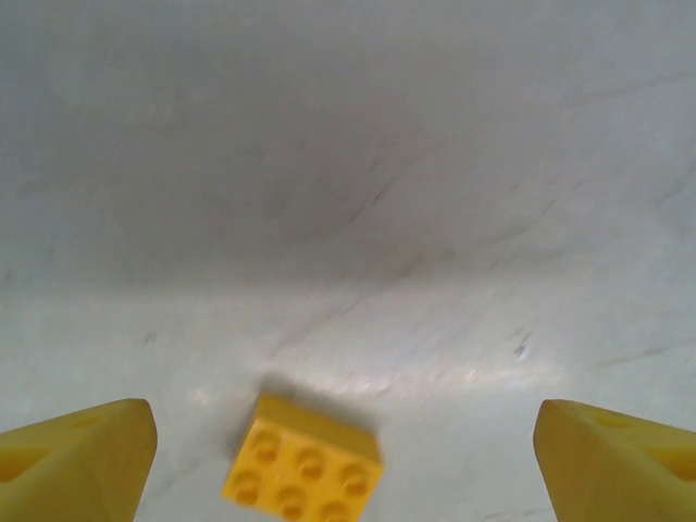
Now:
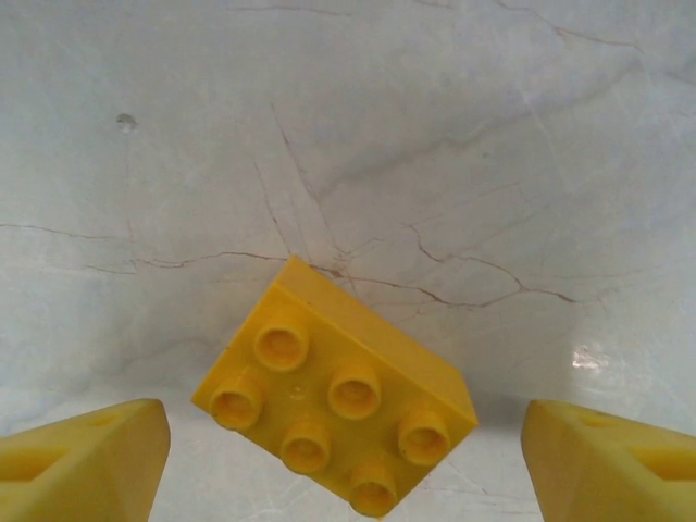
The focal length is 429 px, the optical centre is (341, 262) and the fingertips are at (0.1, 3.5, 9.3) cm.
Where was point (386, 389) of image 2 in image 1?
[329, 466]
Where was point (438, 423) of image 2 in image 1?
[360, 479]
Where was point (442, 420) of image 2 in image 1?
[362, 477]
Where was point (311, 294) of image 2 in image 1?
[281, 417]
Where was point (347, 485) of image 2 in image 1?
out of view
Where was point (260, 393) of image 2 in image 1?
[260, 483]
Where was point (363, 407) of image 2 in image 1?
[318, 478]
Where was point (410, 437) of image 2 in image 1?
[347, 490]
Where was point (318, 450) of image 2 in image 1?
[298, 509]
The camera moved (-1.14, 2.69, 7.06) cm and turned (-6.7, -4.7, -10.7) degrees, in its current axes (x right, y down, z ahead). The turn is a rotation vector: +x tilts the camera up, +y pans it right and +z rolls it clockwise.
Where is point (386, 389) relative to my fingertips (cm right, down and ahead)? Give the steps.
In image 1: (329, 466)
Lens distortion: small
Without the rotation = (329, 466) rotated by (6.7, 4.7, 10.7) degrees = (332, 405)
Shift in x = 332 - 386 = -54 px
Pixels from centre = 332 - 341 = -9 px
Depth = (focal length * move right - pixels from centre * move ahead) / shift = (429 * (-1.14) - (-9) * 7.06) / (-54) = (-489.06 - (-63.54)) / (-54) = -425.52 / (-54) = 7.9 cm
Right of the camera = (x - centre x) * depth / focal length = (386 - 341) * 7.9 / 429 = 0.8 cm
Down from the camera = (y - centre y) * depth / focal length = (389 - 262) * 7.9 / 429 = 2.3 cm
From the fingertips = (right, down, depth) - fingertips = (0.8, 2.3, 7.9) - (0.1, 3.5, 9.3) = (0.7, -1.2, -1.4) cm
Between the fingers? maybe
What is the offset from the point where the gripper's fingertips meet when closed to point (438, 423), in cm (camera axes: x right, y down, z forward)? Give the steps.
In image 1: (360, 479)
Lens distortion: small
Without the rotation = (360, 479) rotated by (6.7, 4.7, 10.7) degrees = (359, 423)
Shift in x = 359 - 438 = -79 px
Pixels from centre = 359 - 341 = 18 px
Depth = (focal length * move right - pixels from centre * move ahead) / shift = (429 * (-1.14) - 18 * 7.06) / (-79) = (-489.06 - 127.08) / (-79) = -616.14 / (-79) = 7.8 cm
Right of the camera = (x - centre x) * depth / focal length = (438 - 341) * 7.8 / 429 = 1.8 cm
Down from the camera = (y - centre y) * depth / focal length = (423 - 262) * 7.8 / 429 = 2.9 cm
From the fingertips = (right, down, depth) - fingertips = (1.8, 2.9, 7.8) - (0.1, 3.5, 9.3) = (1.7, -0.6, -1.5) cm
Between the fingers? maybe
